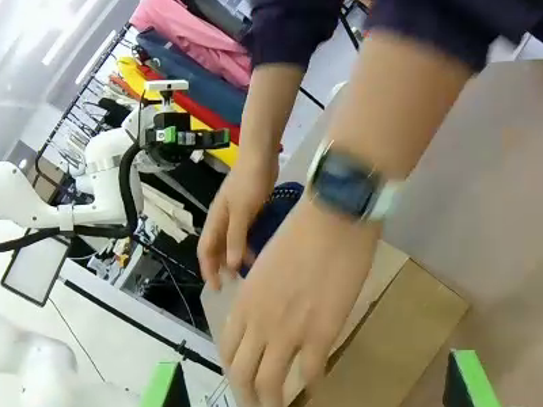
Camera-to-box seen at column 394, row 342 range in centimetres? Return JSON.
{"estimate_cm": 39.1}
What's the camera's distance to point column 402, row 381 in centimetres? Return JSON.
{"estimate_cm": 40.2}
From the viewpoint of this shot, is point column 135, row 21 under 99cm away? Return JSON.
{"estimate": false}
